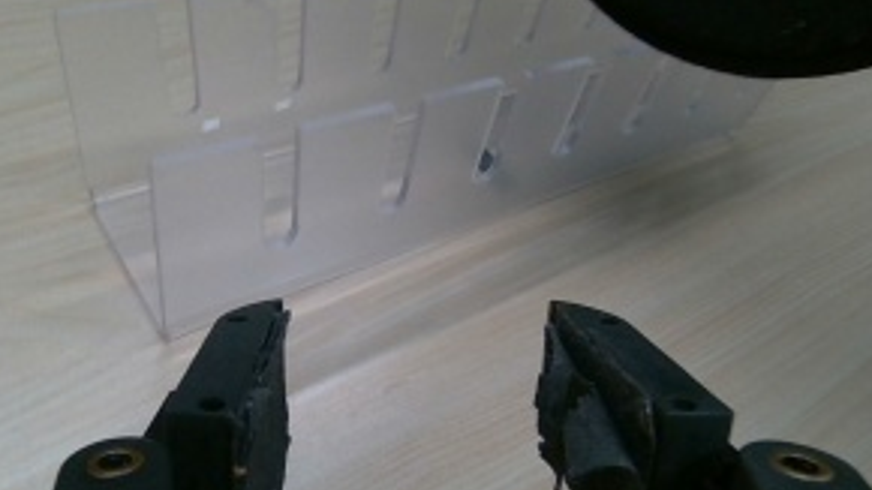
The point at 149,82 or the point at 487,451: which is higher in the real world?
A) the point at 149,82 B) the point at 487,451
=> A
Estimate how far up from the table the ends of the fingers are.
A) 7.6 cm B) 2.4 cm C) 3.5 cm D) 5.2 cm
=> A
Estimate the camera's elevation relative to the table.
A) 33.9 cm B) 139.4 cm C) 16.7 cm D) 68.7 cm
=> C
